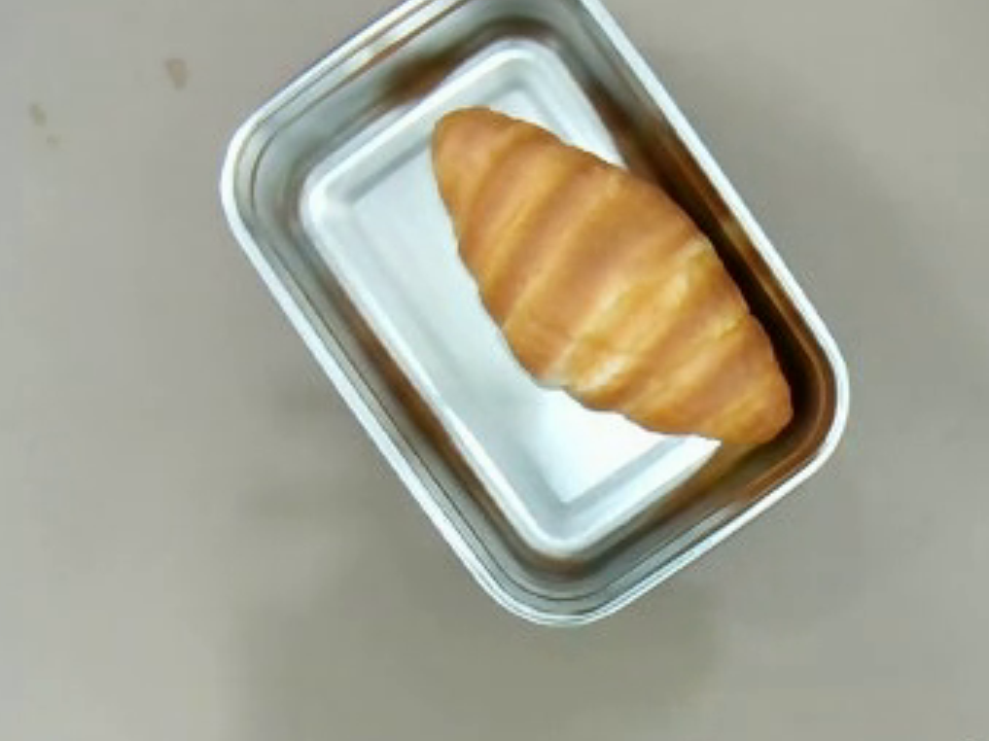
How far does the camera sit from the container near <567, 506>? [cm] ~36.4cm
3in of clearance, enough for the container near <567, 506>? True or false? false
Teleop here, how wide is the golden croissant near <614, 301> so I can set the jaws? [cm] ~6.7cm
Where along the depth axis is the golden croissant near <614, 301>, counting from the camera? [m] ~0.311m
